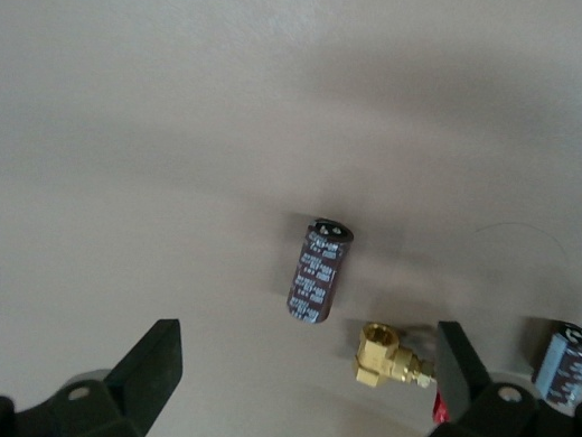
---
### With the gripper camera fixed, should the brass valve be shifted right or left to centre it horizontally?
Left

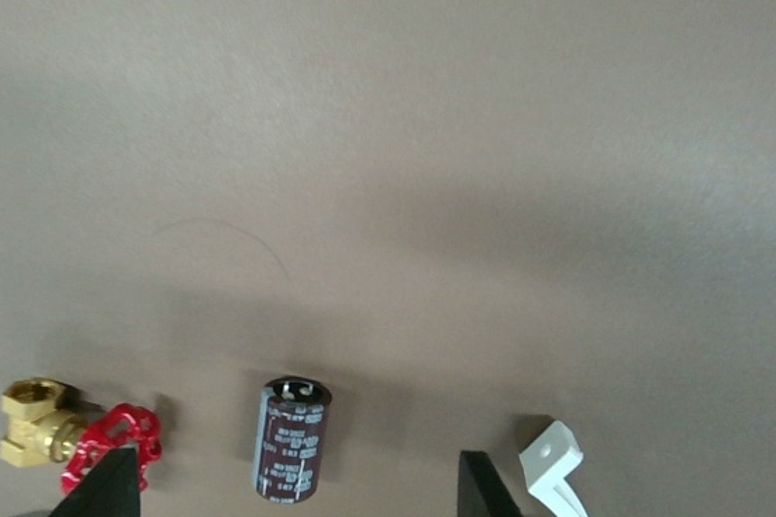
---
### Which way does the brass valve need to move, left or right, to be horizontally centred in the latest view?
Right

